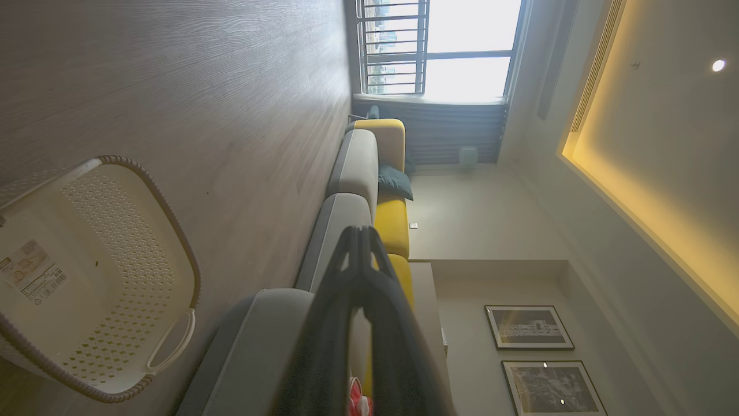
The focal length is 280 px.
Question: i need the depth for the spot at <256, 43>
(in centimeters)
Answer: The camera is 107.1 centimeters from the spot at <256, 43>.

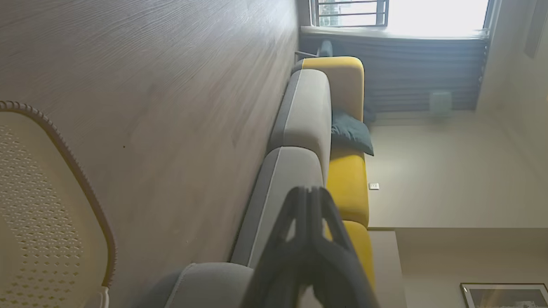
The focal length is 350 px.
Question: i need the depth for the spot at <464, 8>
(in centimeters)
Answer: The camera is 341.0 centimeters from the spot at <464, 8>.

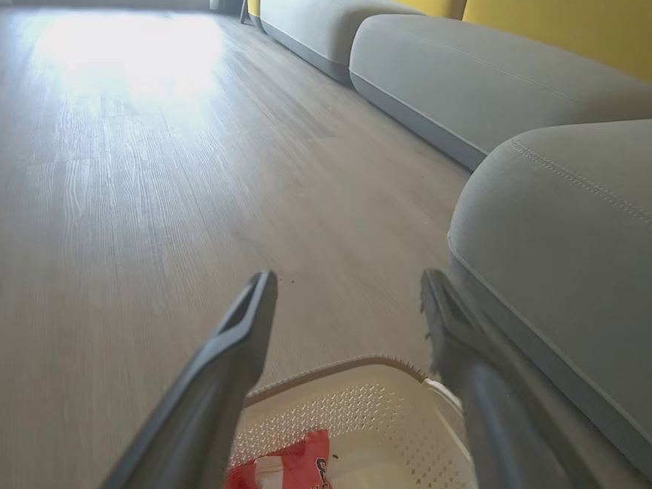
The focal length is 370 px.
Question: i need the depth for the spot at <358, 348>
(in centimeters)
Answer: The camera is 62.9 centimeters from the spot at <358, 348>.

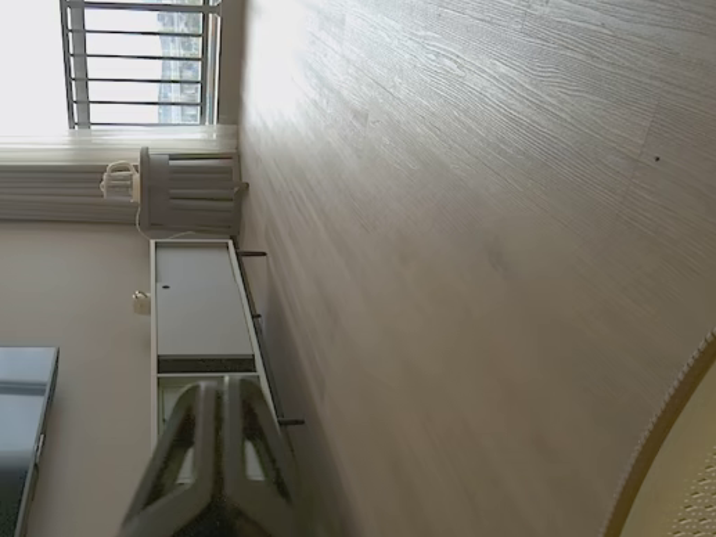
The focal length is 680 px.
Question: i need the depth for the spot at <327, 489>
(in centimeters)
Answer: The camera is 208.3 centimeters from the spot at <327, 489>.

